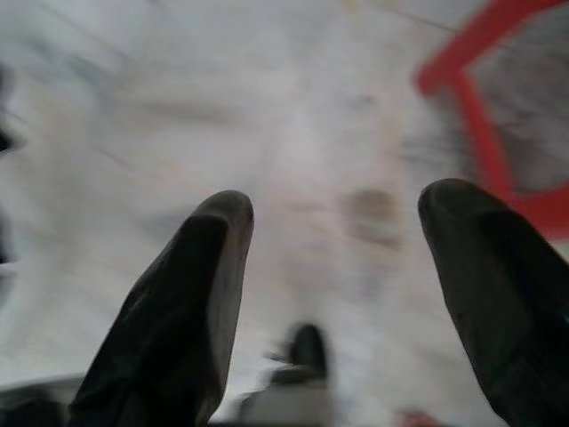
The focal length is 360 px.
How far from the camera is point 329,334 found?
585 millimetres

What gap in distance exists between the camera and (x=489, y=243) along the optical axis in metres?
0.067

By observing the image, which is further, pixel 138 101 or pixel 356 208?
pixel 138 101

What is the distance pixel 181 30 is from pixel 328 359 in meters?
0.709

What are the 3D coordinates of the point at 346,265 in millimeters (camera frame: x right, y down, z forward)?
(103, 94, 604)

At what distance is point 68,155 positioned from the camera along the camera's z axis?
760mm

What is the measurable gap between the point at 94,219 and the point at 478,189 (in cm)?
80.8

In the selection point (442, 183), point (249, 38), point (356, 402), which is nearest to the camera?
point (442, 183)

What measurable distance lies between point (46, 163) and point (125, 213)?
20.7 cm

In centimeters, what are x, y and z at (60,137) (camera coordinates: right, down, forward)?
(-47.9, -15.4, 76.1)

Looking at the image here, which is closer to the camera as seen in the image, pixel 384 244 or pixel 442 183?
pixel 442 183

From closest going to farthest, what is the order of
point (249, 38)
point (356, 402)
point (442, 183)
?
1. point (442, 183)
2. point (356, 402)
3. point (249, 38)

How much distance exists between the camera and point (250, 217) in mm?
95

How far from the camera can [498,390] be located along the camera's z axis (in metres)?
0.067

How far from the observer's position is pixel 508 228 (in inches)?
2.70

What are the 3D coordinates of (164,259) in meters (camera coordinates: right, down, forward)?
(-0.022, 0.009, 0.065)

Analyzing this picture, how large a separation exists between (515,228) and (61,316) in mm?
882

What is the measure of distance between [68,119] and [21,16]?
0.256 meters

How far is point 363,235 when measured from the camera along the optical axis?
1.989 ft

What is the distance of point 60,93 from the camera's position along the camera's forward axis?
0.765 metres

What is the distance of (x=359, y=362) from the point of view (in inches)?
23.32

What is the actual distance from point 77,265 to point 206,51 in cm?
52.6

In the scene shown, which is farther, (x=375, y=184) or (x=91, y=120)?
(x=91, y=120)
